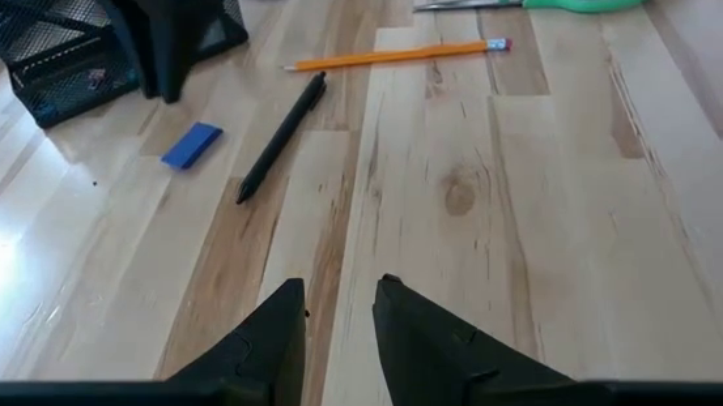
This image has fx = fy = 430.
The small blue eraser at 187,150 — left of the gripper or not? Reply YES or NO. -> YES.
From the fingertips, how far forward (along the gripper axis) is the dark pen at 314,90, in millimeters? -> Counting only the direction the gripper points, the dark pen at 314,90 is ahead of the jaw tips by 249 millimeters.
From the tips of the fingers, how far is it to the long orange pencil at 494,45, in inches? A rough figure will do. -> The long orange pencil at 494,45 sits 12 inches from the gripper's fingertips.
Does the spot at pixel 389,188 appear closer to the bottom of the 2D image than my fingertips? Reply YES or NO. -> NO.
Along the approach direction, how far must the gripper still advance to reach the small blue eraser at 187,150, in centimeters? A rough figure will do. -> Only counting the approach direction, the small blue eraser at 187,150 is forward of the fingertip plane by 21 centimeters.
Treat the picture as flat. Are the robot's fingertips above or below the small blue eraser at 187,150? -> In the picture, the robot's fingertips are below the small blue eraser at 187,150.
